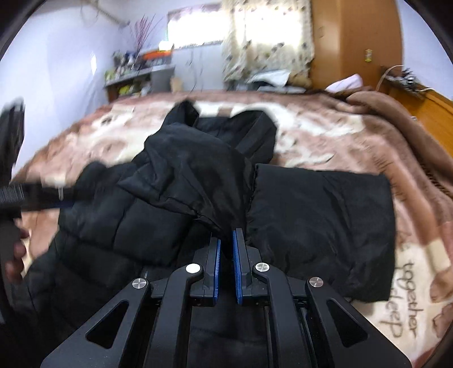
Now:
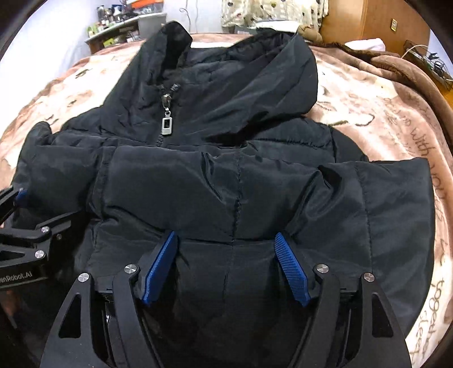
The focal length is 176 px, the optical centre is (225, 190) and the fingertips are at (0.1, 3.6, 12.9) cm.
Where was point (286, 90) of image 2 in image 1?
[255, 149]
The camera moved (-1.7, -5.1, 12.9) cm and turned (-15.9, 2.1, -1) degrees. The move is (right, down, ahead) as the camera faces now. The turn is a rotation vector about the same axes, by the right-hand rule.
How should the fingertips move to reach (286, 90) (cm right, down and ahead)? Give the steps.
Match in image 1: (255, 149)
Lens distortion: too large to triangulate
Depth by eye ≈ 14.4 cm
Right of the camera ≈ 6.0 cm
Down from the camera ≈ -9.8 cm
Offset = (right, down, depth) - fingertips = (6.0, -9.8, 14.4) - (0.1, 3.6, 12.9) = (5.9, -13.4, 1.5) cm
Is that point where the fingertips would close? no
